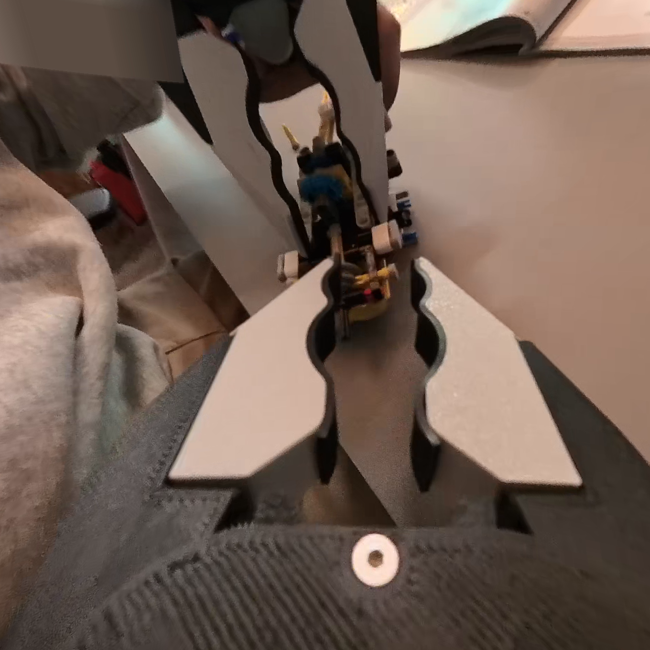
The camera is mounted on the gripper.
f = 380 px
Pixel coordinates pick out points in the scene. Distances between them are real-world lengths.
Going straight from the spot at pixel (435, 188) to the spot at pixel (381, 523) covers 19 cm.
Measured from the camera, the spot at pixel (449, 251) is 20 cm away.
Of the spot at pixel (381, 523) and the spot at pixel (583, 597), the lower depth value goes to the spot at pixel (583, 597).
